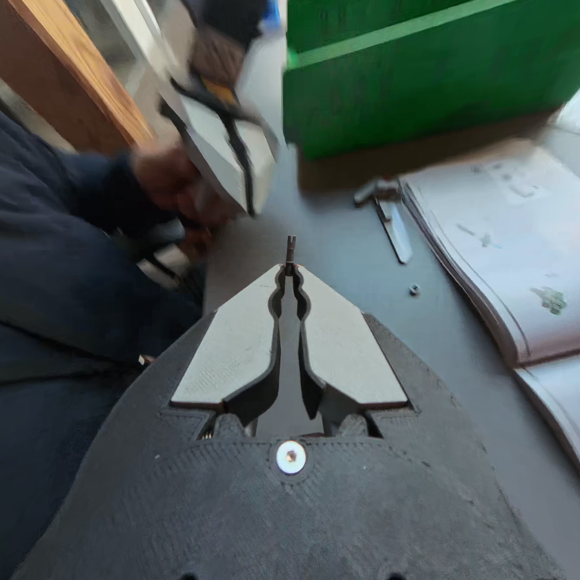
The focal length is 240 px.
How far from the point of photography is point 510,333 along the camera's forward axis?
5.90 inches

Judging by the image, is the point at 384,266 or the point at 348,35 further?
the point at 348,35

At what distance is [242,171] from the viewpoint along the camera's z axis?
0.471 ft

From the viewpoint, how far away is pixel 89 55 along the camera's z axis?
626 mm

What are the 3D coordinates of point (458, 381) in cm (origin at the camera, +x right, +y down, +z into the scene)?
(11.3, 6.1, 16.2)

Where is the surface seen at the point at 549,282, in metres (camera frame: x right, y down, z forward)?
(0.169, -0.005, 0.158)

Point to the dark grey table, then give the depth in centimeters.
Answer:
(361,282), 21.1 centimeters

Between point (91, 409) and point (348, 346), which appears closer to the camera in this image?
point (348, 346)

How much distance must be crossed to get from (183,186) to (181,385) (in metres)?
0.217

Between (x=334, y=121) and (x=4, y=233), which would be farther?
(x=334, y=121)

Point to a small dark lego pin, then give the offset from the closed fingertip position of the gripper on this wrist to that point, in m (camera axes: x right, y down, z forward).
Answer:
(291,248), offset (0.001, -0.013, 0.005)

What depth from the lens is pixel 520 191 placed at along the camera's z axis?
0.208 meters

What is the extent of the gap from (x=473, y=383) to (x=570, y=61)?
28.9cm

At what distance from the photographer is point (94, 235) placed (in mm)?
262

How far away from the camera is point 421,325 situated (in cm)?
18.3

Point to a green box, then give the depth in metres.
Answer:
[423, 78], 0.219 metres

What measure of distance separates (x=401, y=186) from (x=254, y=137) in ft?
0.487

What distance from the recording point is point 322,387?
6.8 centimetres

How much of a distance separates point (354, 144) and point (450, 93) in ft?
0.310

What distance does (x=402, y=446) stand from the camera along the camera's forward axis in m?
0.055
